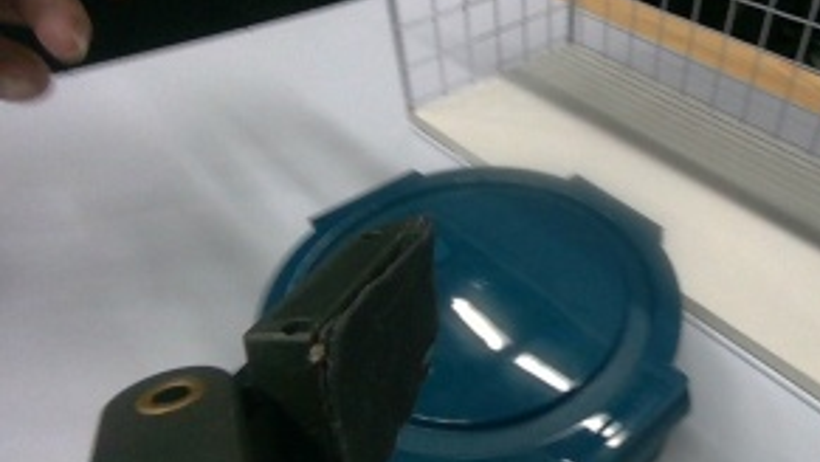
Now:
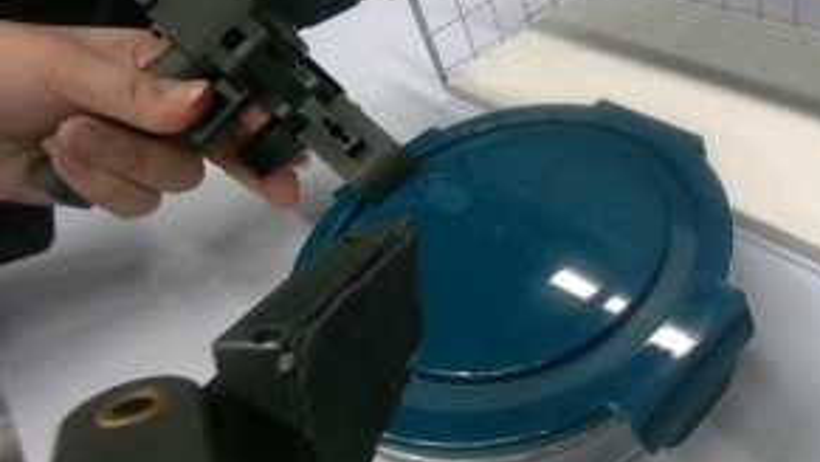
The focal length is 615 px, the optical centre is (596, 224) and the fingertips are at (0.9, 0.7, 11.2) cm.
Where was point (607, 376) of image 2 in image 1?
[559, 437]
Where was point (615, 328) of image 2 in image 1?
[574, 397]
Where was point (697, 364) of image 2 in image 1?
[643, 433]
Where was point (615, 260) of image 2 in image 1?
[576, 332]
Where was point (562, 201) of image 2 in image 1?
[533, 268]
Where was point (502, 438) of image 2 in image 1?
out of view
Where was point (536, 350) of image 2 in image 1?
[496, 405]
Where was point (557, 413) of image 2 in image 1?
out of view
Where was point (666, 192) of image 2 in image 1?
[627, 275]
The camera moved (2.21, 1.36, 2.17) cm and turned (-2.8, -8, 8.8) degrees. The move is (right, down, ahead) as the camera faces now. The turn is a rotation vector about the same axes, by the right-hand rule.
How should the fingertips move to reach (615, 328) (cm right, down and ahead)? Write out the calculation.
Same point in image 1: (574, 397)
Lens distortion: small
Corrected for the turn = (574, 397) rotated by (2.8, 8, -8.8) degrees = (684, 361)
Shift in x = 684 - 615 = 69 px
Pixels from centre = 684 - 596 = 88 px
Depth = (focal length * move right - pixels from centre * move ahead) / shift = (615 * 2.21 - 88 * 2.17) / 69 = (1359.15 - 190.96) / 69 = 1168.19 / 69 = 16.9 cm
Right of the camera = (x - centre x) * depth / focal length = (615 - 596) * 16.9 / 615 = 0.5 cm
Down from the camera = (y - centre y) * depth / focal length = (328 - 224) * 16.9 / 615 = 2.9 cm
Offset = (right, down, depth) - fingertips = (0.5, 2.9, 16.9) - (0.9, 0.7, 11.2) = (-0.4, 2.2, 5.7) cm
Would the fingertips close on that exact spot? no
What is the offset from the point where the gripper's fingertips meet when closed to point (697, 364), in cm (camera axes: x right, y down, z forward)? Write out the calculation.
Same point in image 1: (643, 433)
Lens distortion: small
Corrected for the turn = (643, 433) rotated by (2.8, 8, -8.8) degrees = (759, 388)
Shift in x = 759 - 697 = 62 px
Pixels from centre = 759 - 596 = 163 px
Depth = (focal length * move right - pixels from centre * move ahead) / shift = (615 * 2.21 - 163 * 2.17) / 62 = (1359.15 - 353.71) / 62 = 1005.44 / 62 = 16.2 cm
Right of the camera = (x - centre x) * depth / focal length = (697 - 596) * 16.2 / 615 = 2.7 cm
Down from the camera = (y - centre y) * depth / focal length = (364 - 224) * 16.2 / 615 = 3.7 cm
Offset = (right, down, depth) - fingertips = (2.7, 3.7, 16.2) - (0.9, 0.7, 11.2) = (1.8, 3.0, 5.0) cm
Would the fingertips close on that exact spot? no
